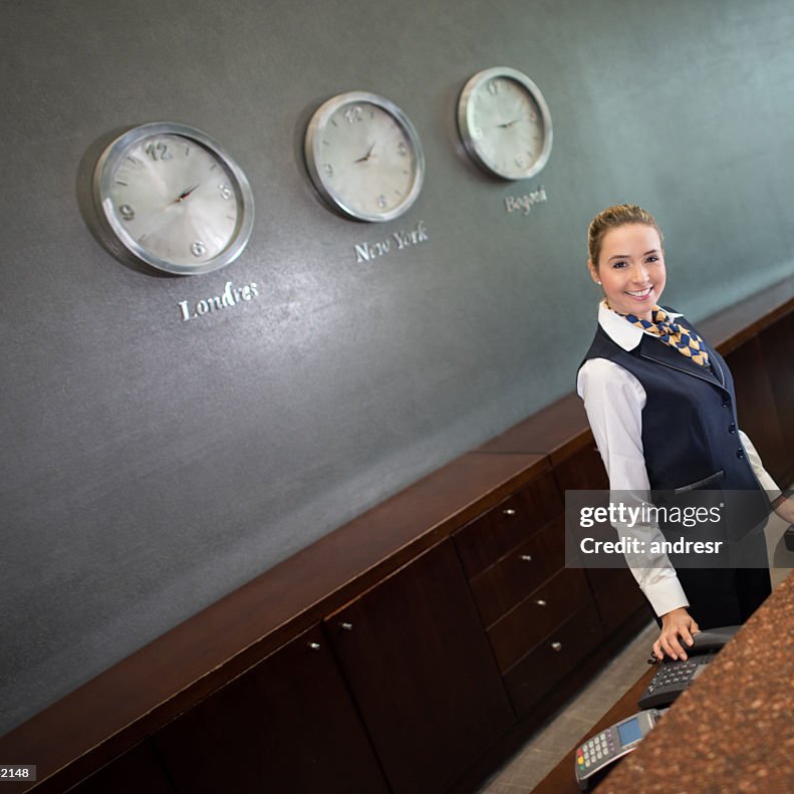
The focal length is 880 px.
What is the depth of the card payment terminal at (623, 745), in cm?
149.0
